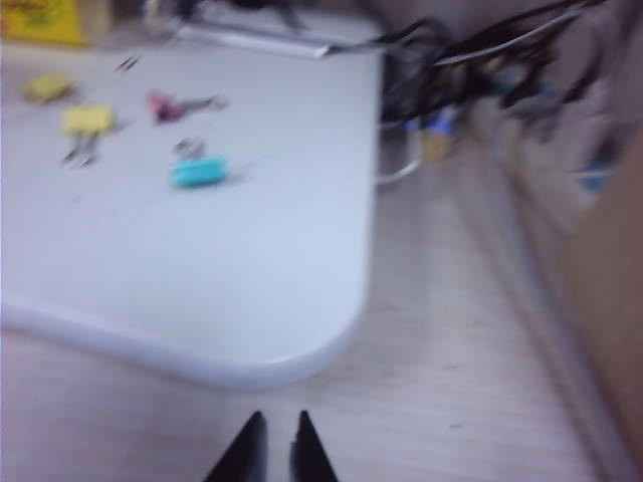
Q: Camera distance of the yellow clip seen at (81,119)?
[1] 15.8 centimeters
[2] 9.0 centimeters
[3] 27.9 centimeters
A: [3] 27.9 centimeters
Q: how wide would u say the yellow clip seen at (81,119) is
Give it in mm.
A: 19 millimeters
